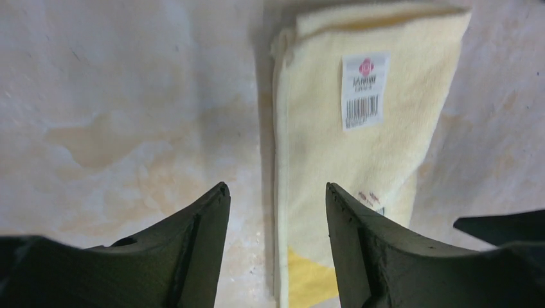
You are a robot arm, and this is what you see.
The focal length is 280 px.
Measured from the camera, point (53, 220) is 15 centimetres away.
The z-distance from the camera to point (530, 233) is 22 centimetres.
Seen from the camera, of point (264, 282) and point (144, 204) the further one is point (264, 282).
